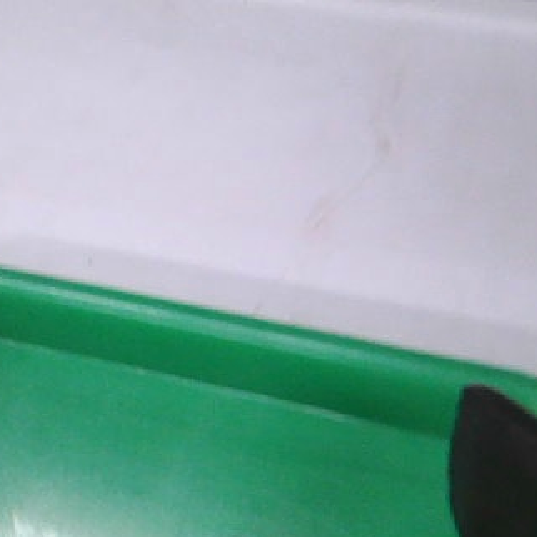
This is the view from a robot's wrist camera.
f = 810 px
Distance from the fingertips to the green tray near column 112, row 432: 19.3 centimeters.
